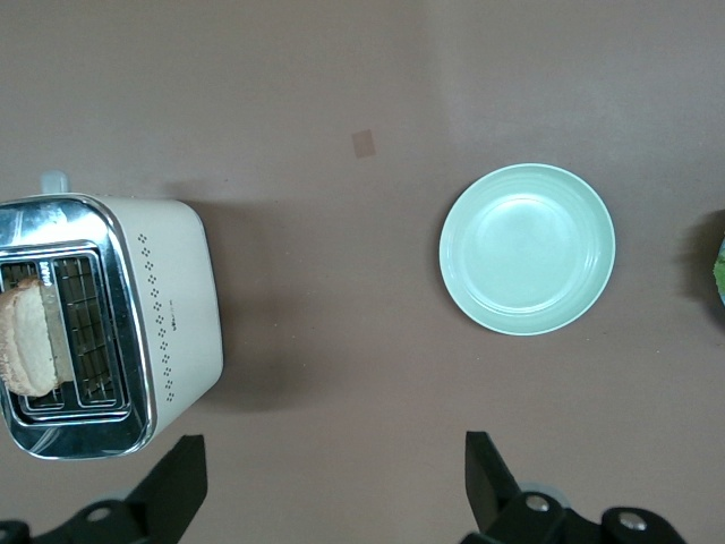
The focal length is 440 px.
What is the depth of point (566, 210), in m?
0.51
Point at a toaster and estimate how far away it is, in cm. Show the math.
Location: (125, 263)
Edges: (111, 197), (111, 456)
Size in pixels = 456 - 197 = 259 px
Real size ~ 24.1 cm
Distance = focal length * real size / size in pixels = 440 * 24.1 / 259 = 40.9 cm
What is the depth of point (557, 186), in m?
0.50
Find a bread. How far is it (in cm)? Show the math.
Location: (28, 365)
Edges: (36, 278), (36, 396)
Size in pixels = 396 - 278 = 118 px
Real size ~ 10.2 cm
Distance = focal length * real size / size in pixels = 440 * 10.2 / 118 = 38.0 cm
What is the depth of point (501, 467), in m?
0.12
